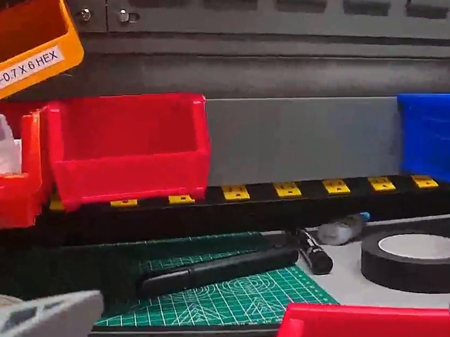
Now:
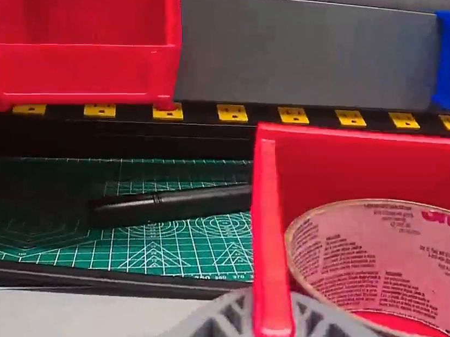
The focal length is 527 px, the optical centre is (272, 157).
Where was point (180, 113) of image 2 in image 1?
[202, 195]
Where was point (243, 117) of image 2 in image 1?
[245, 195]
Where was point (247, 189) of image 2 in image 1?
[256, 258]
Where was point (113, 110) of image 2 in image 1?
[135, 200]
